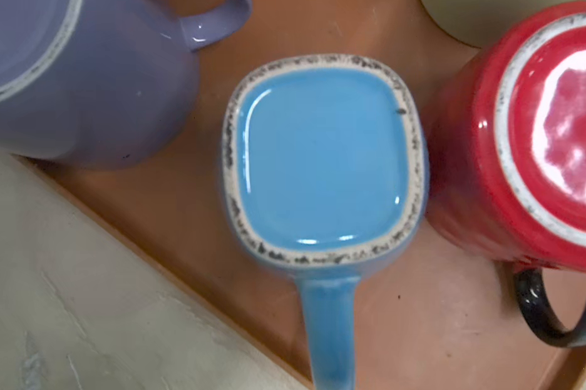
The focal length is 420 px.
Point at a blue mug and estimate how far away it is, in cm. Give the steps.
Location: (325, 161)
Edge pixels: (231, 227), (417, 227)
Span in pixels = 417 - 231 = 186 px
True span ≈ 4.5 cm
Distance from the camera = focal length · true span / span in pixels = 420 · 4.5 / 186 = 10.2 cm
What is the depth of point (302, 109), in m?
0.106
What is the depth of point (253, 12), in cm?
21.4
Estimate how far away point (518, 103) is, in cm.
12.8
